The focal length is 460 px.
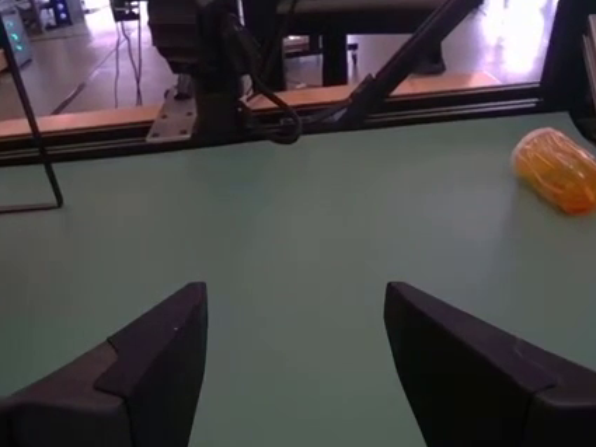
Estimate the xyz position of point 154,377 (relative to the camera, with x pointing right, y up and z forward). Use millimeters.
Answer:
(-22, -23, 66)

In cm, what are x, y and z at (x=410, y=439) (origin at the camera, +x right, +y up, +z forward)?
(5.5, -10.6, 22.8)

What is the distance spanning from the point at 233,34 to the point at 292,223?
20.7 cm

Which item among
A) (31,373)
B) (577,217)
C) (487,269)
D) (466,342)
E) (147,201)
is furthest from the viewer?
(147,201)

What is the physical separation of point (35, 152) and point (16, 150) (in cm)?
2.9

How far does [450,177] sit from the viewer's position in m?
0.417

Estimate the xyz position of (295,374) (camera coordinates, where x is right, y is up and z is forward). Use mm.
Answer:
(-2, -87, 260)

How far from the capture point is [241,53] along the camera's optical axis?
0.455 m

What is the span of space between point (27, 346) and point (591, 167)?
0.422 metres

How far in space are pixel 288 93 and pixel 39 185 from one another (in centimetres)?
32.2

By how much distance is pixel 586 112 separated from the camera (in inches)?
18.76

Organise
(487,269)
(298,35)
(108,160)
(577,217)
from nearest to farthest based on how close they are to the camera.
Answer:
(487,269) < (577,217) < (108,160) < (298,35)

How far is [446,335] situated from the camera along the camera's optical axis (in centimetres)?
7.9

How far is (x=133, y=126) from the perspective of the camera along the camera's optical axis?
52.6cm

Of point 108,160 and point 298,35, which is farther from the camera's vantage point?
point 298,35

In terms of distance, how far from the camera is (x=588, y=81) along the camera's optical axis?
0.469 meters

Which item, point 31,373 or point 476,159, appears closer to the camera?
point 31,373

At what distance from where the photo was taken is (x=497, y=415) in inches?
2.64

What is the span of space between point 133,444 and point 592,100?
1.734ft

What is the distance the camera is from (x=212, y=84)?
0.472 m

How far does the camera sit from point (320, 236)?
1.182 ft

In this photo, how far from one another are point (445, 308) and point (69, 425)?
70 millimetres

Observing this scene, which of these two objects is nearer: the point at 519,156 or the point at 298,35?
the point at 519,156
